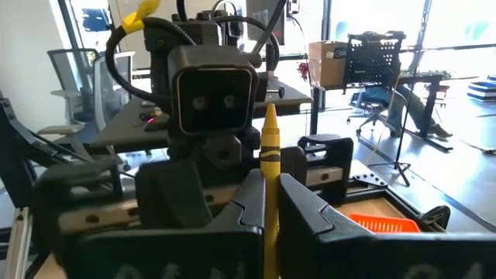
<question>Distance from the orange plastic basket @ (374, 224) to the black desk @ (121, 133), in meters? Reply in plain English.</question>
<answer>Roughly 0.813 m in a straight line.</answer>
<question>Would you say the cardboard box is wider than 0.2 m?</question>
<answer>yep</answer>
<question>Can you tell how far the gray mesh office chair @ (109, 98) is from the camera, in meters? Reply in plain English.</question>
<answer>I'd estimate 1.604 m.</answer>
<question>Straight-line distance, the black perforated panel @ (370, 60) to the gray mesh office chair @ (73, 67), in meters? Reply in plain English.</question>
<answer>Straight line: 2.649 m.</answer>
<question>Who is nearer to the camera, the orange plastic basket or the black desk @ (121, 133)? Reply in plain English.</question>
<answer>Should be the orange plastic basket.</answer>
